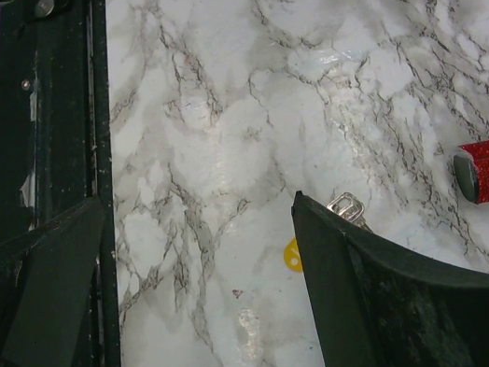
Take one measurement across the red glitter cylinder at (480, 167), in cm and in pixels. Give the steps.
Physical size: about 3.9 cm
Opposite edges: (480, 142), (480, 203)
Size in pixels = 203 - 142 = 61 px
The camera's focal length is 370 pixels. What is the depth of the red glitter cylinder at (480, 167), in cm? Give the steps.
Distance from the camera = focal length * physical size / size in pixels = 370 * 3.9 / 61 = 23.7 cm
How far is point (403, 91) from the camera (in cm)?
28.4
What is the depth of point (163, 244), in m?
0.32
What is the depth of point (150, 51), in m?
0.38
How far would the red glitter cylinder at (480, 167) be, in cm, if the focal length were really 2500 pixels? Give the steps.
Distance from the camera = focal length * physical size / size in pixels = 2500 * 3.9 / 61 = 159.8 cm
